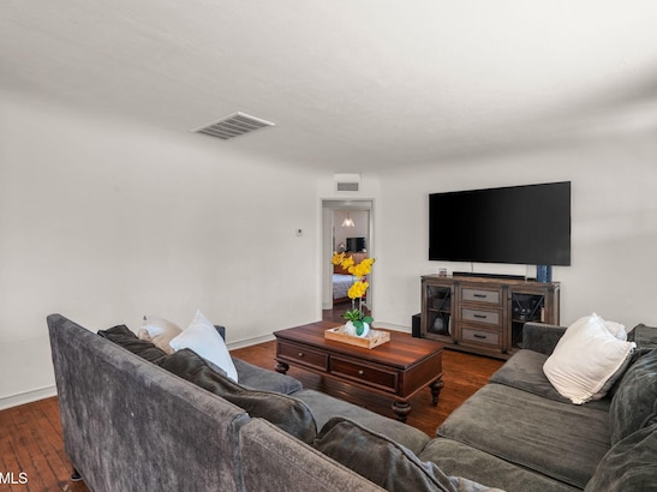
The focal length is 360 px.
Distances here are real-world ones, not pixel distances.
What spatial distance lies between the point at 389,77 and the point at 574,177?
8.98ft

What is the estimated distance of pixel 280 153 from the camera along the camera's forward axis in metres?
4.22

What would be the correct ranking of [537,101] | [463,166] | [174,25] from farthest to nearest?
[463,166], [537,101], [174,25]

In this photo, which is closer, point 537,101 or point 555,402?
point 555,402

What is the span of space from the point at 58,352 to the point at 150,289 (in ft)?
5.98

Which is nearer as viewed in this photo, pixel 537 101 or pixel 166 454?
pixel 166 454

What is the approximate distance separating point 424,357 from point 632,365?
46.6 inches

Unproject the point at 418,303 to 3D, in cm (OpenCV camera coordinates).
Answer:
(128, 81, 511)

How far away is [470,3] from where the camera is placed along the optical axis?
5.28ft

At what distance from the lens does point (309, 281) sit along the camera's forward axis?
5387mm

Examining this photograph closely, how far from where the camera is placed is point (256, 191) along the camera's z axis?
4668 millimetres

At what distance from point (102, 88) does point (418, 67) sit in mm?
2148

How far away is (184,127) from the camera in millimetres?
3337

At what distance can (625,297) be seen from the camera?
11.8 ft

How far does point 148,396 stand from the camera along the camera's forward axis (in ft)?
3.89

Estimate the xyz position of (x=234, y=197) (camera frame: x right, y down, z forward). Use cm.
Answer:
(-116, -61, 443)

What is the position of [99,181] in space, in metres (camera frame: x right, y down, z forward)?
(-2.13, -0.60, 3.31)

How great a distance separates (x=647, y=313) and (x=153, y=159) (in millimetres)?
5138

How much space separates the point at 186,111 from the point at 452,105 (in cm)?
212

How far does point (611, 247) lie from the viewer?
364cm

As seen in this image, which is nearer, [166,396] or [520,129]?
[166,396]

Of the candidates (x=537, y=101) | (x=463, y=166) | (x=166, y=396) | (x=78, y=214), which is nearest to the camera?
(x=166, y=396)

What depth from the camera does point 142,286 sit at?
3.62m
